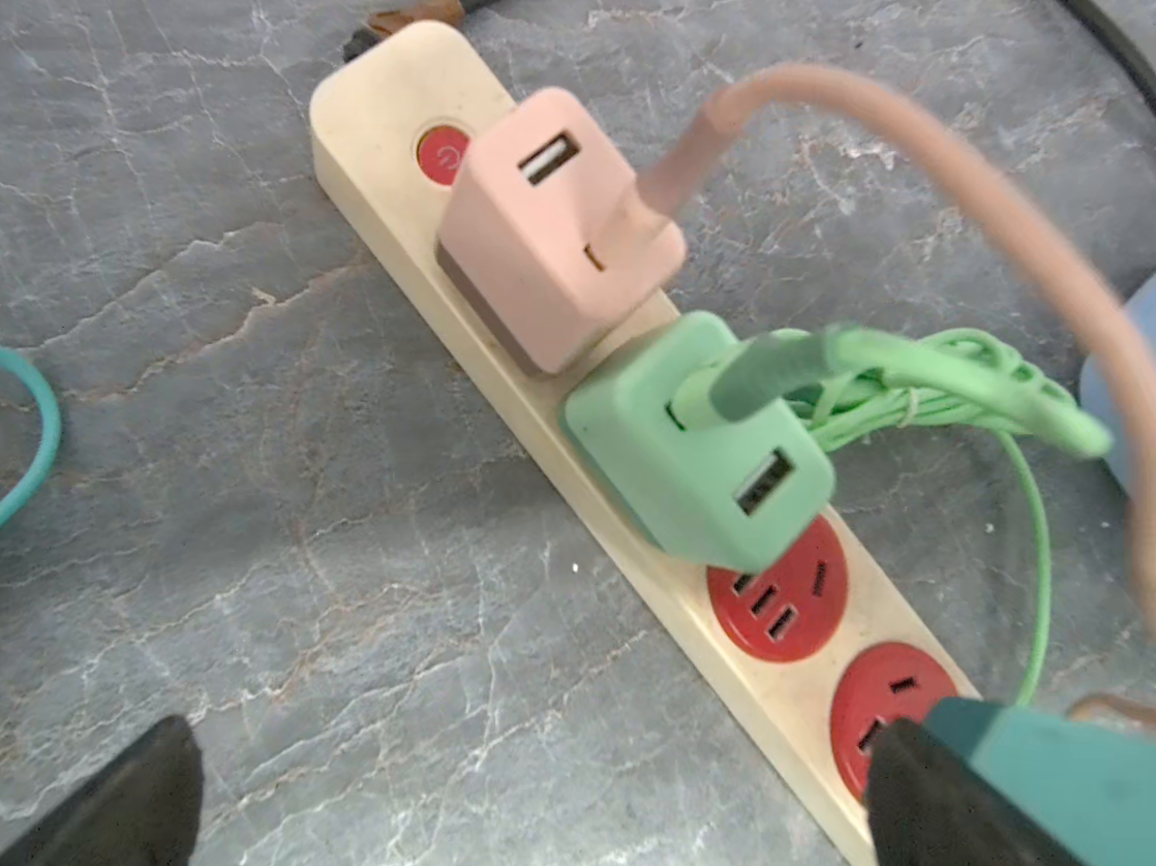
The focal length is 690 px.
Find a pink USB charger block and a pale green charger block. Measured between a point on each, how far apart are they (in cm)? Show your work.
Pink USB charger block: at (548, 175), depth ~ 12.1 cm
Pale green charger block: at (679, 476), depth ~ 11.8 cm
Offset across the image ~ 5.4 cm
Depth offset = 12.1 - 11.8 = 0.3 cm
Straight-line distance = sqrt(offset across the image**2 + depth offset**2) = sqrt(5.4**2 + 0.3**2) = 5.4 cm
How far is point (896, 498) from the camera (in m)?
0.215
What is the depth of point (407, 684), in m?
0.173
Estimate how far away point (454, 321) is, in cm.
16.7
